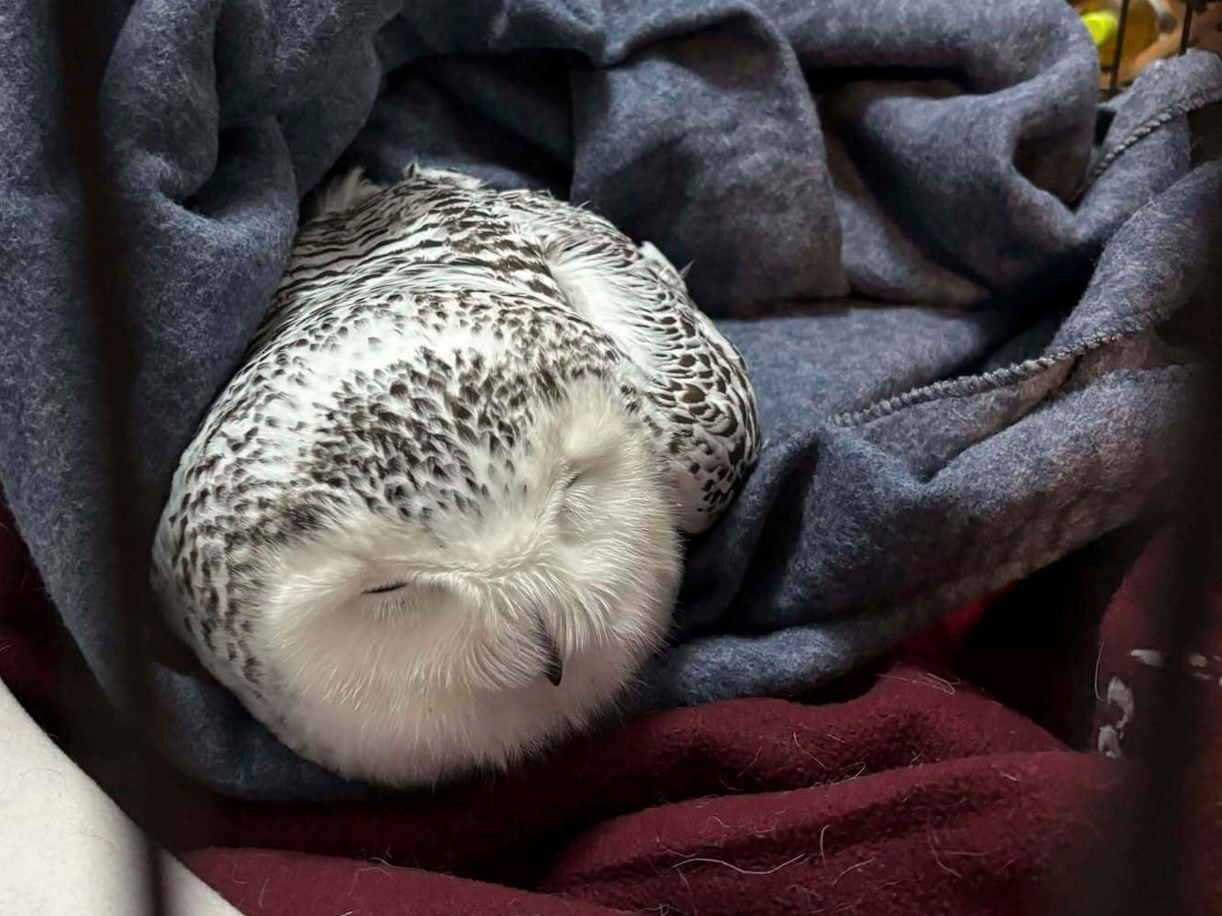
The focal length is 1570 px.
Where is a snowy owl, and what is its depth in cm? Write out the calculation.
Location: (453, 480)
Edges: (284, 739), (611, 230)
Size in the image = √((611 - 284)² + (739 - 230)²) = 605 px
True size ≈ 27.0 cm
Depth = focal length × true size / size in the image = 1570 × 27.0 / 605 = 70.1 cm
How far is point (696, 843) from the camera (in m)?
0.691
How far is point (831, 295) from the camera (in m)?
0.980
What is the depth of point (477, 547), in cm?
66.9
